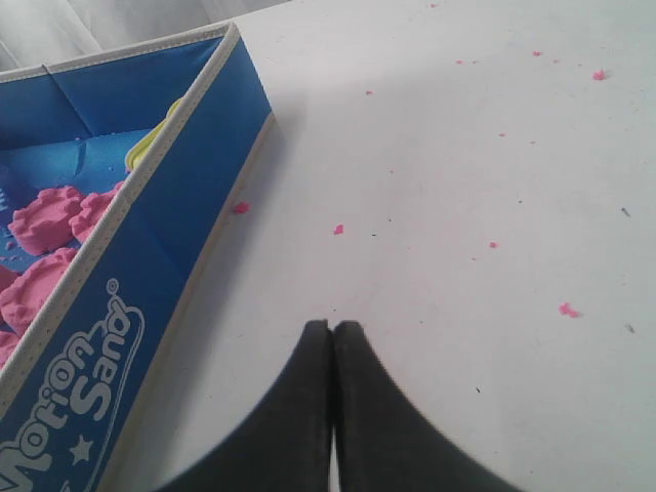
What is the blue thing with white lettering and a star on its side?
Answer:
A Motion Sand box
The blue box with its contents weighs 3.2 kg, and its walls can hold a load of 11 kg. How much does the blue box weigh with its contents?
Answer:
3.2 kg
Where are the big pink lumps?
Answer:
The big pink lumps are inside the blue box.
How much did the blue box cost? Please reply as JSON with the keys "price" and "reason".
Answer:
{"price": null, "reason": "The photo doesn't show what the box cost."}
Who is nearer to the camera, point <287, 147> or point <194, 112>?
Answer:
point <194, 112>
